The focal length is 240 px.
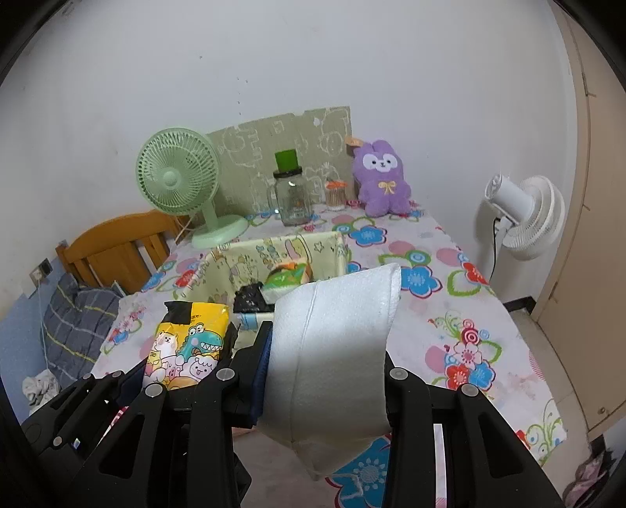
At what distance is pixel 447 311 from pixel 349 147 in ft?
1.690

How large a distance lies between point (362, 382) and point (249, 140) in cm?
68.9

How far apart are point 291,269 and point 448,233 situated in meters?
0.685

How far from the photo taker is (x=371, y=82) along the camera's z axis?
0.497 m

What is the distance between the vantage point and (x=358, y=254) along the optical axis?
1.472 feet

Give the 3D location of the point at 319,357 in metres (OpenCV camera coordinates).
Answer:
(0.003, 0.031, 0.079)

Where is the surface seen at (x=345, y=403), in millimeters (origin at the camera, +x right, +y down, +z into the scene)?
(11, 46, 71)

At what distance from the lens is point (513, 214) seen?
1.684 ft

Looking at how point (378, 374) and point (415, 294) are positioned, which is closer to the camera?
point (378, 374)

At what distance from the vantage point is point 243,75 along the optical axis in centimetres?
48.3

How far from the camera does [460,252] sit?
1.315 ft

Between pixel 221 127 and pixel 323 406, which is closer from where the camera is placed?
pixel 323 406

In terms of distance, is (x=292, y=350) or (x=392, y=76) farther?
(x=392, y=76)

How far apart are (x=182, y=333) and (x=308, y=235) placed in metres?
0.237

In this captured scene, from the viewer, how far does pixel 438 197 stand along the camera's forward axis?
0.682 meters

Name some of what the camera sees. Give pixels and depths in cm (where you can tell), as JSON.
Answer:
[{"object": "green pack", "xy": [289, 275], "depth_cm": 30.2}, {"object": "white foam pouch", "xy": [332, 351], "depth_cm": 7.8}, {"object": "white fan", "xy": [524, 219]}]

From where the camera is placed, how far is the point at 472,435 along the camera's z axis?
4.4 centimetres

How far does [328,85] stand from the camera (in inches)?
20.05
